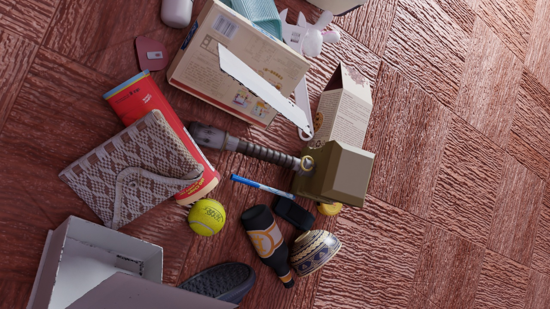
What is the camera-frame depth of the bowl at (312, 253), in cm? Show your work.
Edge pixels: (295, 272), (336, 236)
Physical size across the line of sight ≈ 11.2 cm
Size in the image = √((336 - 295)² + (272 - 236)²) = 55 px
Focal length ≈ 390 px
Depth = focal length · physical size / size in the image = 390 · 11.2 / 55 = 79.4 cm
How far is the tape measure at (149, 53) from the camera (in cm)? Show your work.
Edge pixels: (151, 38), (151, 71)
Physical size across the line of sight ≈ 5.6 cm
Size in the image = 71 - 38 = 33 px
Depth = focal length · physical size / size in the image = 390 · 5.6 / 33 = 66.2 cm
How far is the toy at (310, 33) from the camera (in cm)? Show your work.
Edge pixels: (282, 35), (340, 35)
Physical size across the line of sight ≈ 12.4 cm
Size in the image = 340 - 282 = 58 px
Depth = focal length · physical size / size in the image = 390 · 12.4 / 58 = 83.4 cm
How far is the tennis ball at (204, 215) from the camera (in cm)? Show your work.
Edge pixels: (187, 217), (225, 217)
Physical size across the line of sight ≈ 6.8 cm
Size in the image = 225 - 187 = 38 px
Depth = focal length · physical size / size in the image = 390 · 6.8 / 38 = 69.8 cm
